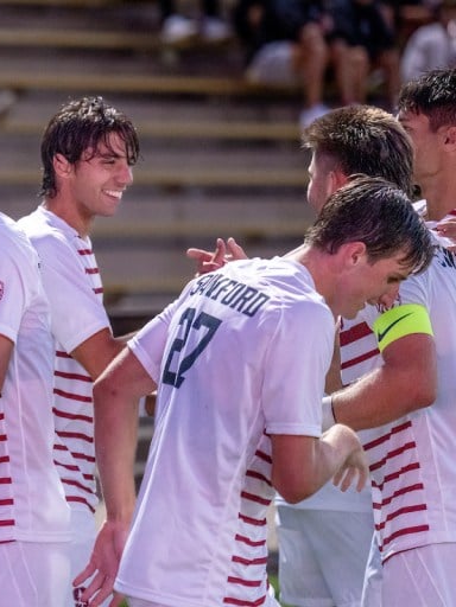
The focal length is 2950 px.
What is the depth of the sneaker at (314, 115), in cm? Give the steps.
Edges: (300, 128), (329, 107)
Actual span across the view ≈ 29.5 cm
Apparent span = sqrt((329 - 300)^2 + (128 - 107)^2) = 36 px
Distance = focal length * actual span / apparent span = 2950 * 29.5 / 36 = 2417.4 cm
